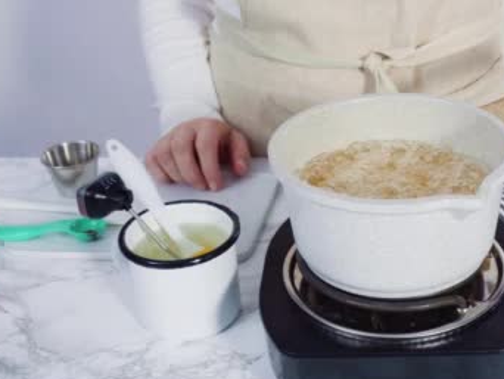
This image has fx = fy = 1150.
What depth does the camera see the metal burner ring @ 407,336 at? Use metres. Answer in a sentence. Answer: The metal burner ring @ 407,336 appears at a camera distance of 0.859 m.
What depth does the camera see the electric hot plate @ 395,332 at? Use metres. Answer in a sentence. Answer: The electric hot plate @ 395,332 appears at a camera distance of 0.865 m.
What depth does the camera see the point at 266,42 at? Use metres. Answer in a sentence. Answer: The point at 266,42 appears at a camera distance of 1.248 m.
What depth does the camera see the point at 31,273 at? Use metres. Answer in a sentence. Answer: The point at 31,273 appears at a camera distance of 1.050 m.
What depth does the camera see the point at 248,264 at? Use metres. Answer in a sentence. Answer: The point at 248,264 appears at a camera distance of 1.054 m.
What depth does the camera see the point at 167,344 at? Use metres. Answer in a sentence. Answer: The point at 167,344 appears at a camera distance of 0.952 m.
